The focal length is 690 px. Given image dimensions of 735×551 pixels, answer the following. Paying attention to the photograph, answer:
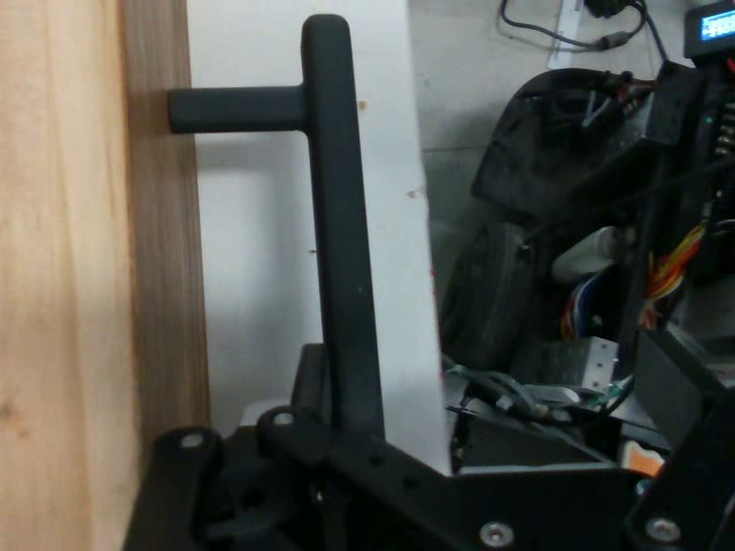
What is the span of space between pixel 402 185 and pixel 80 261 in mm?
178

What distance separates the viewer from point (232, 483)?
124 mm

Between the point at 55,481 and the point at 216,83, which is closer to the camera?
the point at 55,481

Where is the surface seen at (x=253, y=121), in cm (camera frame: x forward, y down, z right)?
(19.0, -4.2, -3.1)

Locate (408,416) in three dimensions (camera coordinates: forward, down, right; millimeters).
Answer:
(265, 54, 15)

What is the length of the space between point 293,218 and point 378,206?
34 mm

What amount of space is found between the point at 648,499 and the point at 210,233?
0.20m

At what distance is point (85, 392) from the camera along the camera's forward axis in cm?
11.2

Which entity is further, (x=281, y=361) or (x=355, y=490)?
(x=281, y=361)

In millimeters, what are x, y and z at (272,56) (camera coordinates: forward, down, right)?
(281, -88, -38)

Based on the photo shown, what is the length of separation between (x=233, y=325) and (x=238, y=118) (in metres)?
0.10

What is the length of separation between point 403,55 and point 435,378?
133 millimetres

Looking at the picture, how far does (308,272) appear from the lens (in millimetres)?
269

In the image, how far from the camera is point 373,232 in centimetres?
27.4

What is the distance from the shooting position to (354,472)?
0.11m

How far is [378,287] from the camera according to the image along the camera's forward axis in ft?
0.89

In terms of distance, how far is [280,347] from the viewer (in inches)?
10.40

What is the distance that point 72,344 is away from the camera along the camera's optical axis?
112 mm

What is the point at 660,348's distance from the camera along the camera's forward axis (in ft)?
0.55

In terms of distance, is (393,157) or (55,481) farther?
(393,157)
